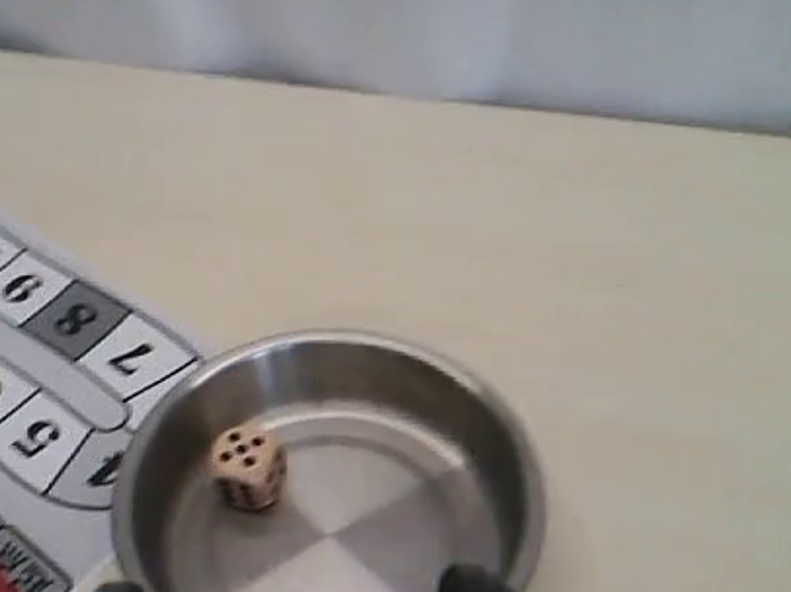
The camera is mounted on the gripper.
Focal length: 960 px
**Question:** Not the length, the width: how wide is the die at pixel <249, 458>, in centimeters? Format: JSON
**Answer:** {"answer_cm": 3.5}

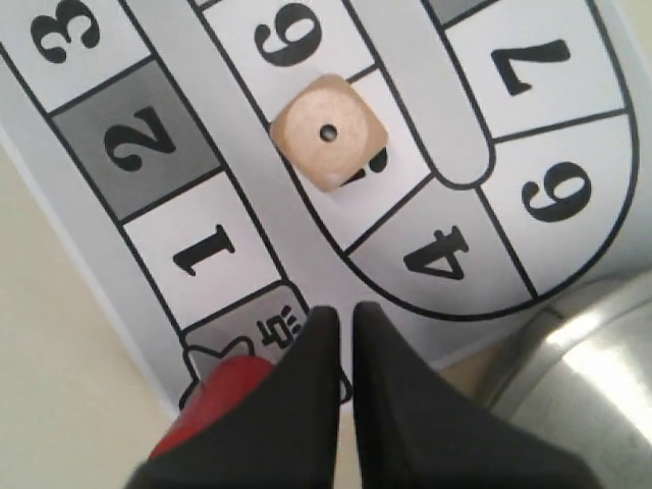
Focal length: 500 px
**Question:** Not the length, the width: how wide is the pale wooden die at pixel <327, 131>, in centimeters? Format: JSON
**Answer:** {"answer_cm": 2.8}

